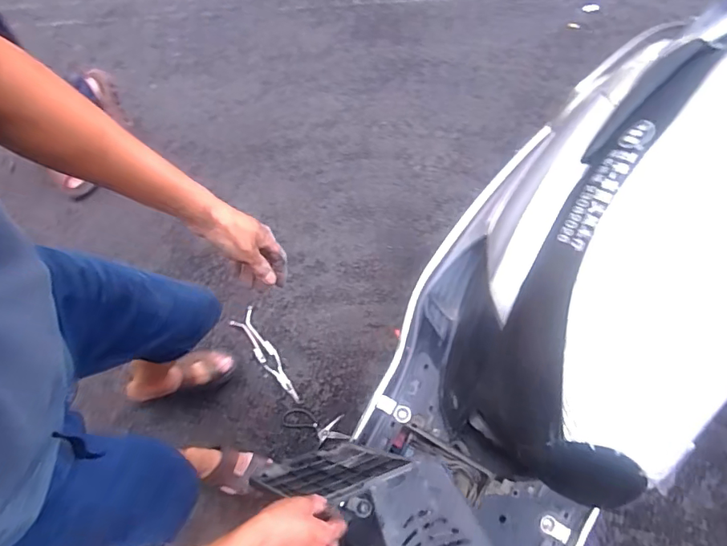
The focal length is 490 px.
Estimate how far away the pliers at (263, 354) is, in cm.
134.8
